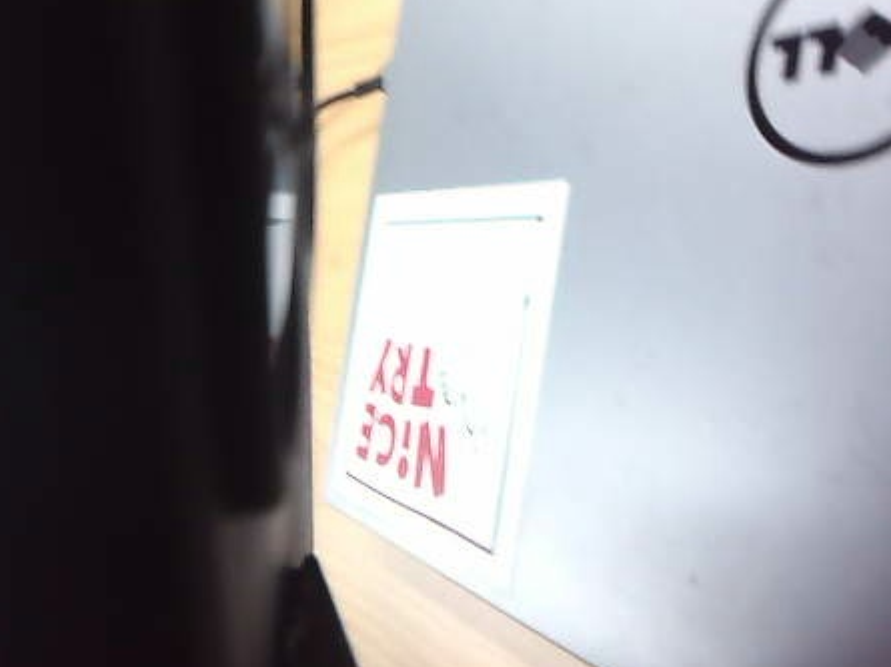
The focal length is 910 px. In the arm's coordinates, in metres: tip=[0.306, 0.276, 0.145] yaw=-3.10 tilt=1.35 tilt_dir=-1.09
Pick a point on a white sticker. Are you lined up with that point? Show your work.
White sticker: pixel (449, 377)
Where the gripper would land, going straight down: (827, 661)
Error right in the image ≈ -0.085 m
Error up in the image ≈ 0.073 m
Image right, in the arm's axes = (cos(yaw), sin(yaw)) = (cos(-3.10), sin(-3.10)) = (-0.999, -0.042)
Image up, in the arm's axes = (-sin(yaw), cos(yaw)) = (0.042, -0.999)
Move = error right * image right + error up * image up = -0.085 * (-0.999, -0.042) + 0.073 * (0.042, -0.999) = (0.088, -0.069) m
Target = tip + move = (0.306, 0.276) + (0.088, -0.069) = (0.394, 0.207) m
Distance to move = sqrt(0.088^2 + (-0.069)^2) = 0.112 m
Lined up (within 0.02 m)? 0.112 >= 0.02, so no
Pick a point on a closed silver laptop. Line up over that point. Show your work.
Closed silver laptop: pixel (729, 365)
Where the gripper would land, going straight down: (827, 661)
Error right in the image ≈ -0.003 m
Error up in the image ≈ 0.046 m
Image right, in the arm's axes = (cos(yaw), sin(yaw)) = (cos(-3.10), sin(-3.10)) = (-0.999, -0.042)
Image up, in the arm's axes = (-sin(yaw), cos(yaw)) = (0.042, -0.999)
Move = error right * image right + error up * image up = -0.003 * (-0.999, -0.042) + 0.046 * (0.042, -0.999) = (0.005, -0.046) m
Target = tip + move = (0.306, 0.276) + (0.005, -0.046) = (0.311, 0.230) m
Distance to move = sqrt(0.005^2 + (-0.046)^2) = 0.046 m
Lined up before the move (within 0.02 m)? 0.046 >= 0.02, so no
